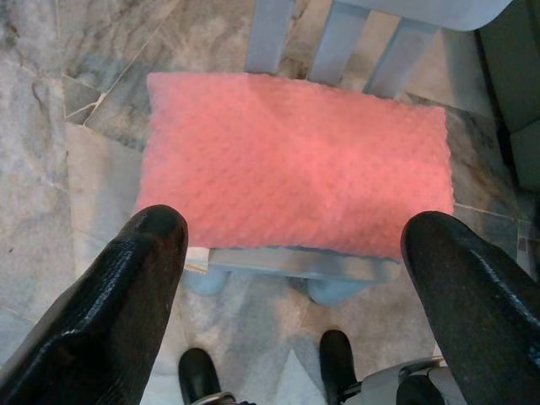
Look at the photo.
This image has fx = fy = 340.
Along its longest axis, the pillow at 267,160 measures 373 millimeters.
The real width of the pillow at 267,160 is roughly 207 millimeters.
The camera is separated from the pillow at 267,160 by 386 millimeters.
